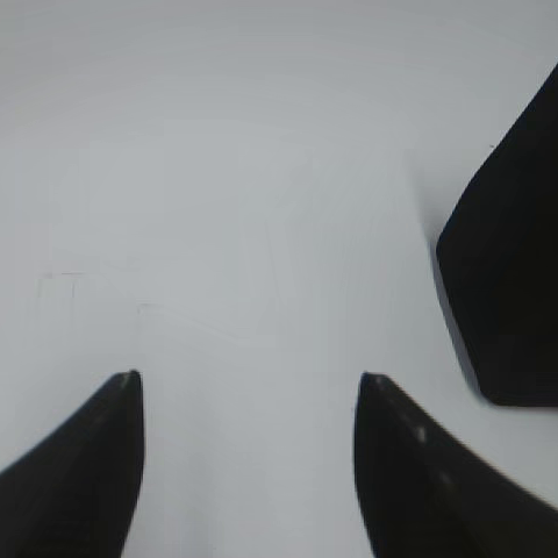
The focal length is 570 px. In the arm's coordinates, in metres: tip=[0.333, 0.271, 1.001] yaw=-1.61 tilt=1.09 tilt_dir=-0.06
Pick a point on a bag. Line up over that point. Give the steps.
Bag: at (541, 256)
Going straight down, the gripper lands: below the image
Error right in the image ≈ 0.146 m
Error up in the image ≈ 0.134 m
Image right, in the arm's axes = (cos(yaw), sin(yaw)) = (cos(-1.61), sin(-1.61)) = (-0.039, -0.999)
Image up, in the arm's axes = (-sin(yaw), cos(yaw)) = (0.999, -0.039)
Move = error right × image right + error up × image up = 0.146 × (-0.039, -0.999) + 0.134 × (0.999, -0.039) = (0.128, -0.151) m
Target = tip + move = (0.333, 0.271) + (0.128, -0.151) = (0.461, 0.120) m
Length of the move = √(0.128² + (-0.151)²) = 0.198 m
Lined up before the move (within 0.02 m)? 0.198 ≥ 0.02, so no
